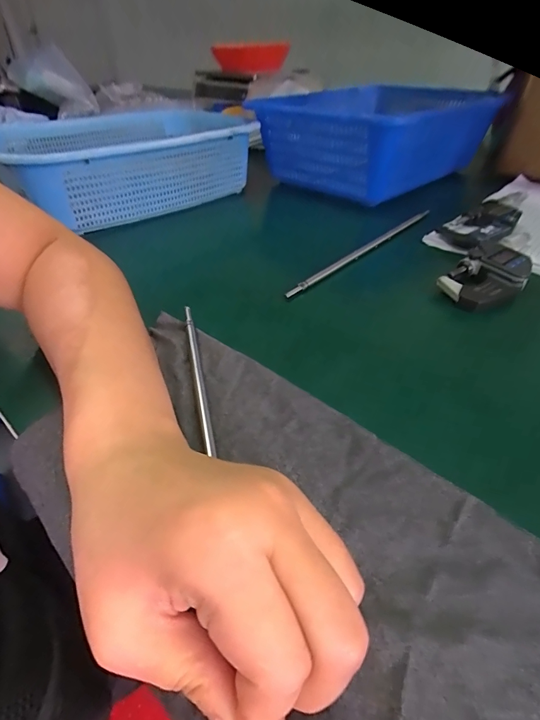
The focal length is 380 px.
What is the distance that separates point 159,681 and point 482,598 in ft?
0.392

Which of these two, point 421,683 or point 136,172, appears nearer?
point 421,683

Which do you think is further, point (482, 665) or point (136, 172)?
point (136, 172)

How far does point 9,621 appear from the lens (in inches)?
9.83

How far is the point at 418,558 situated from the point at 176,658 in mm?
101

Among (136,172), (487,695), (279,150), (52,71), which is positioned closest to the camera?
(487,695)

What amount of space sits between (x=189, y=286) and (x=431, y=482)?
21.03 inches

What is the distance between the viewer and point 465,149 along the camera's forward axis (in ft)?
2.074

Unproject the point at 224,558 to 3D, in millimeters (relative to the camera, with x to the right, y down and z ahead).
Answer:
(-12, 54, 101)

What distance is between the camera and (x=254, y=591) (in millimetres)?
100

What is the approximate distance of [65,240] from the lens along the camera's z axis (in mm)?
248

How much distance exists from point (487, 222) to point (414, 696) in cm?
43.5

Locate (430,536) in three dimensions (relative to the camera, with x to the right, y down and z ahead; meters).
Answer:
(0.070, 0.077, 0.163)

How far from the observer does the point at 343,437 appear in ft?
0.666

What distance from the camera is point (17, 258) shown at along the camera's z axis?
0.230 m

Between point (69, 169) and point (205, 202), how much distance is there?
180 millimetres

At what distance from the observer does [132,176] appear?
1.392ft

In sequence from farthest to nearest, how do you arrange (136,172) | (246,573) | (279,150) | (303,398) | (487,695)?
(279,150) → (136,172) → (303,398) → (487,695) → (246,573)

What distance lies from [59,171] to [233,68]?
2.066ft

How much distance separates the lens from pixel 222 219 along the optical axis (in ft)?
1.793

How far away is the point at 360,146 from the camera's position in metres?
0.420

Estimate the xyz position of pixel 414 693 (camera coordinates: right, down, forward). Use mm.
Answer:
(47, 110, 124)

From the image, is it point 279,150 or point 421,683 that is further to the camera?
point 279,150
